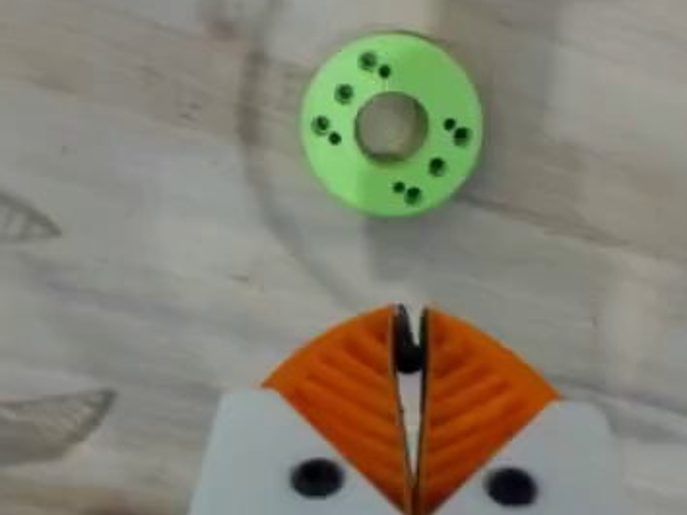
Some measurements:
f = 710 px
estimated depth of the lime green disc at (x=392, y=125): 36.1 cm
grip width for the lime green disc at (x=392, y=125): 8.7 cm
